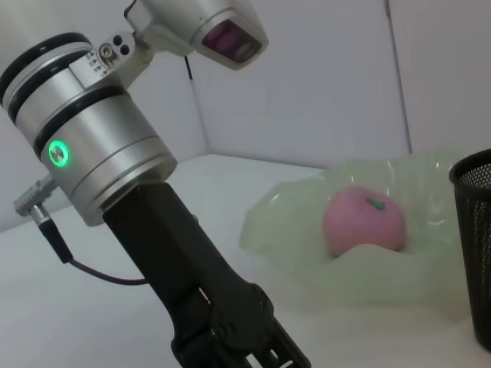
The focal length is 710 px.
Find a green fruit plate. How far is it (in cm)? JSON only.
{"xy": [297, 247], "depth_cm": 58.5}
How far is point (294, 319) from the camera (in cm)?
50.9
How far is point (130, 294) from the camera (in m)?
0.632
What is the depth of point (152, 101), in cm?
102.5
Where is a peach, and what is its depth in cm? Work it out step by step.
Position in the image: (365, 222)
Opposite edges: (323, 224), (403, 215)
Size in the image = sqrt((403 - 323)**2 + (224 - 215)**2) = 81 px
True size ~ 6.2 cm
Depth = focal length * true size / size in the image = 710 * 6.2 / 81 = 54.3 cm
